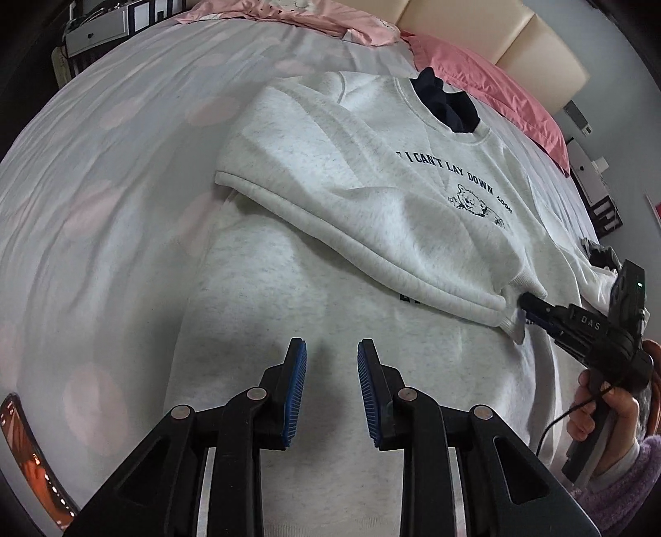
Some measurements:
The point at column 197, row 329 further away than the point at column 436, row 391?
No.
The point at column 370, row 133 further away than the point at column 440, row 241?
Yes.
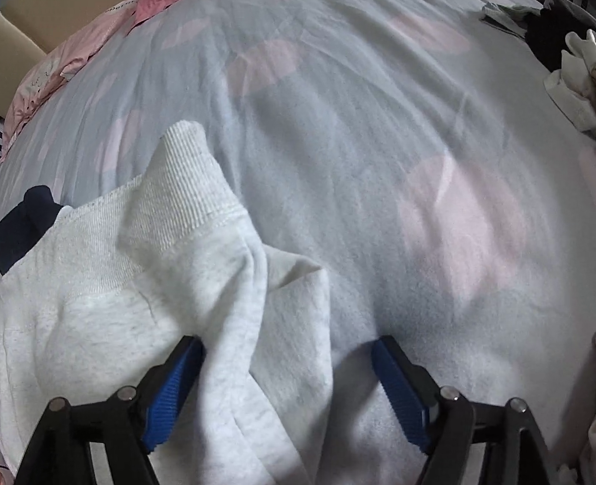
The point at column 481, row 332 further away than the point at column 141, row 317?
No.
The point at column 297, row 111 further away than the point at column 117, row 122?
No.
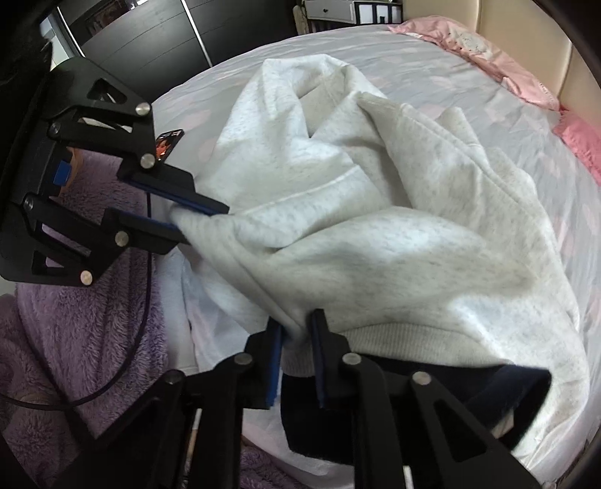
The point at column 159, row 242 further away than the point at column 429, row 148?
No.
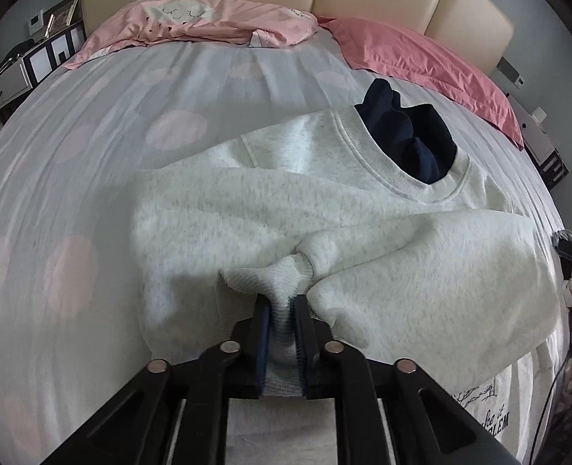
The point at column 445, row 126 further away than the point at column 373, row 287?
Yes.
